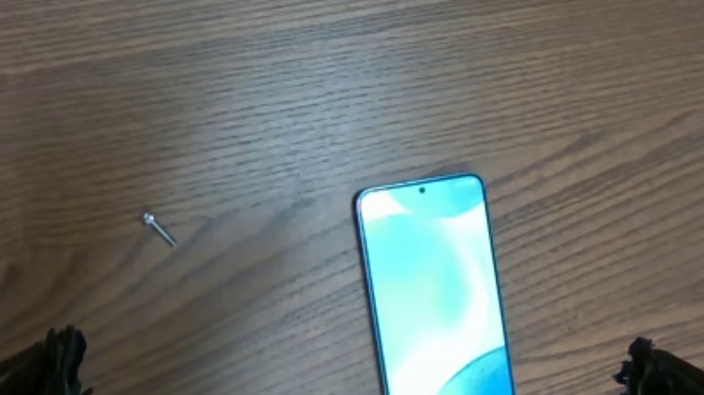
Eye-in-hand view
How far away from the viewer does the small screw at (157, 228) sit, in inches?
Approximately 11.5 inches

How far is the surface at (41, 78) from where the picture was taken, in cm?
Approximately 27.8 centimetres

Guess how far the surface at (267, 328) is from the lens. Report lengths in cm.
Approximately 30.6 centimetres

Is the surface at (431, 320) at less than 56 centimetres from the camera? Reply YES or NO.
YES

